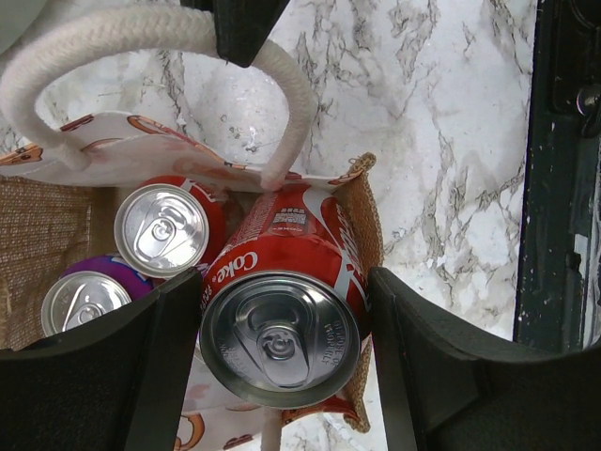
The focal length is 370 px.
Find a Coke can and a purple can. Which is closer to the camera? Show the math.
Coke can: pixel (285, 304), depth ≈ 11.7 cm
Purple can: pixel (109, 265), depth ≈ 21.7 cm
Compare the depths: 11.7 < 21.7
Closer: Coke can
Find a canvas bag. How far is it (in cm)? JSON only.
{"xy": [105, 152], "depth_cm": 20.8}
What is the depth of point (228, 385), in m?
0.126
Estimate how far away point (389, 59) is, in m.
0.321
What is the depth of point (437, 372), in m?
0.070
